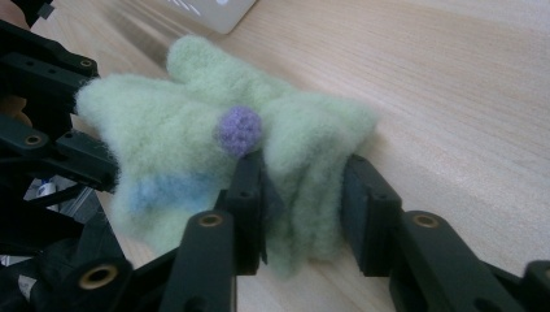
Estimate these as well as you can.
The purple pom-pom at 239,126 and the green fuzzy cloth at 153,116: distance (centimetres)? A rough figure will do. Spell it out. four centimetres
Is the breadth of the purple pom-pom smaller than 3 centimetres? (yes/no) yes
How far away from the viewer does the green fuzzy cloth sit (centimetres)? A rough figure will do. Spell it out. eleven centimetres
